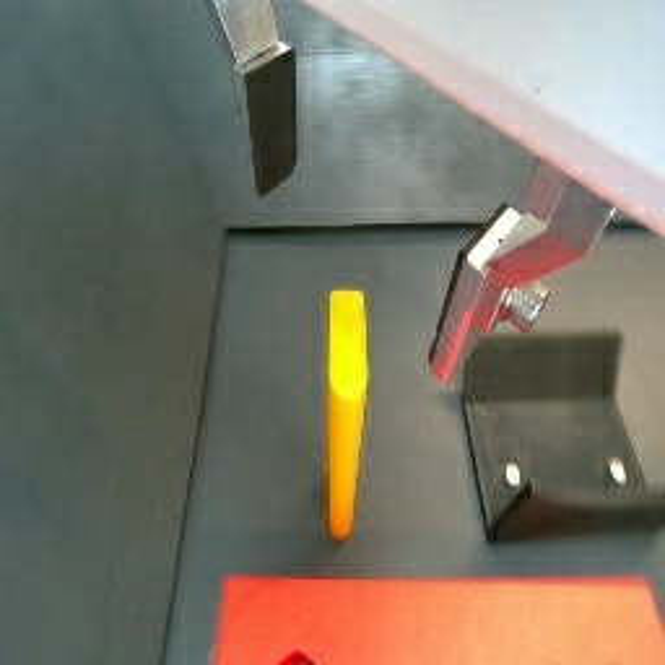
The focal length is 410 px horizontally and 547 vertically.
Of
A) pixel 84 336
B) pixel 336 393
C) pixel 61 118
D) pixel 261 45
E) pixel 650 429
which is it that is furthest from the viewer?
pixel 650 429

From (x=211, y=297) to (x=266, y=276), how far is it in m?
0.05

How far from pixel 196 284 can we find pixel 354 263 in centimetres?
14.6

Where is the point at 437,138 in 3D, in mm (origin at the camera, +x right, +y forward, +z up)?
(108, 388, 141)

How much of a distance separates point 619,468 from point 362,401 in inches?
9.34

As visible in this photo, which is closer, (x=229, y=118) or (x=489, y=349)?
(x=489, y=349)

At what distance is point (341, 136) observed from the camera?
1.269 ft

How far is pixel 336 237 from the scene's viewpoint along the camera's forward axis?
405 millimetres

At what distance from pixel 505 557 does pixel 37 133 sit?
38.3cm

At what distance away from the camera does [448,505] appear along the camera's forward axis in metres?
0.29

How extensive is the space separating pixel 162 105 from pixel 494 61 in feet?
1.25

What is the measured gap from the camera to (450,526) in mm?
282

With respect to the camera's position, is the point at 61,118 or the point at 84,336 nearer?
the point at 84,336

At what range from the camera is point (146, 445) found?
10.65 inches

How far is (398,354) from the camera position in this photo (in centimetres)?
34.5

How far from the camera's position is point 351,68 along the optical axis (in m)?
0.38

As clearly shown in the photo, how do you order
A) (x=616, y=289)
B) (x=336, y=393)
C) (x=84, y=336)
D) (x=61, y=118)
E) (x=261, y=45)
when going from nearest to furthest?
(x=261, y=45)
(x=336, y=393)
(x=84, y=336)
(x=61, y=118)
(x=616, y=289)

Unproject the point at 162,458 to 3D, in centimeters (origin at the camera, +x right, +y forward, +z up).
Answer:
(-11.1, 27.7, -6.3)

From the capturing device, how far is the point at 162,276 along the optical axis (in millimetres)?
321

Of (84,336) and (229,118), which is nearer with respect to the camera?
(84,336)

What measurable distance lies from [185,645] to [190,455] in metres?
0.09

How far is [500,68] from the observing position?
0.07 metres

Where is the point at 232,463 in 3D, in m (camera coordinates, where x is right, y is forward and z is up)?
(-0.069, 0.303, -0.072)
